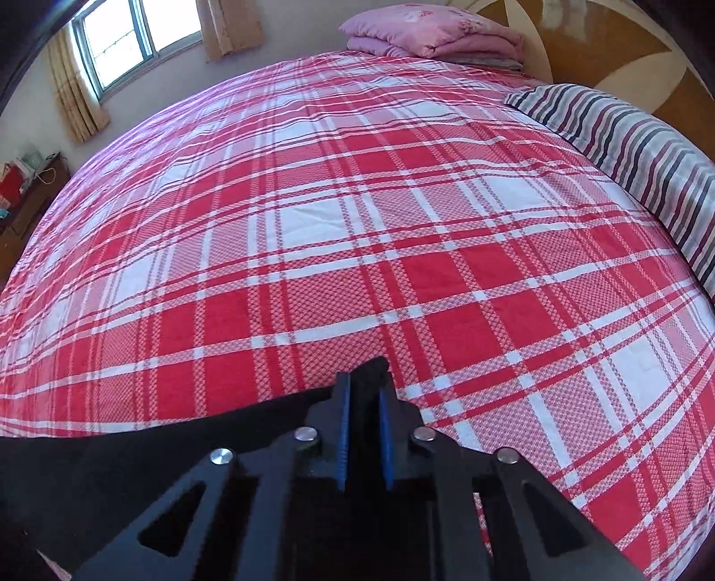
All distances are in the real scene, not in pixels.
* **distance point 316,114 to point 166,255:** 0.232 metres
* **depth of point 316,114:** 0.268 metres
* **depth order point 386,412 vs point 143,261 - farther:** point 143,261
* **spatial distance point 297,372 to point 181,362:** 0.071 metres
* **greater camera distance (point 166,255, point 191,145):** point 191,145
